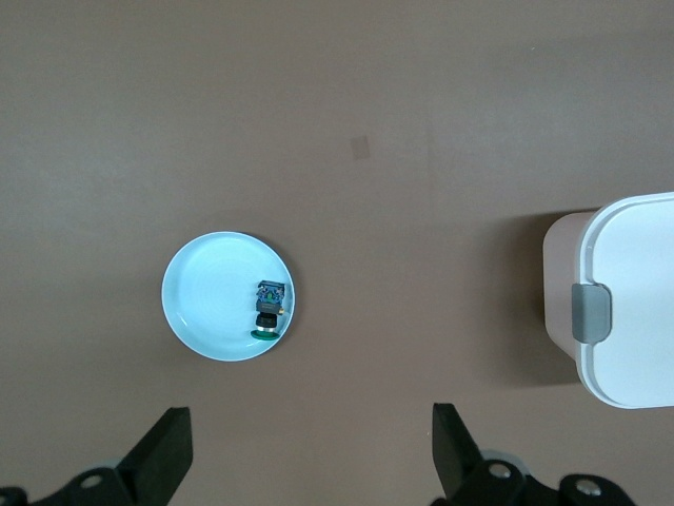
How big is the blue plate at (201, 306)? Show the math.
True size ~ 18.6 cm
Edges: (161, 296), (295, 296)
Apparent size = 295 - 161 = 134 px
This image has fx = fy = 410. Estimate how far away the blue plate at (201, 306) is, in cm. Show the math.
Depth = focal length * true size / apparent size = 410 * 18.6 / 134 = 56.9 cm
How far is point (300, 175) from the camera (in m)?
0.565
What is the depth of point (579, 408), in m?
0.612
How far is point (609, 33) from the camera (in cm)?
54.2
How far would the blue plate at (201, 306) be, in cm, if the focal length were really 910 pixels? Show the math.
Depth = focal length * true size / apparent size = 910 * 18.6 / 134 = 126.3 cm
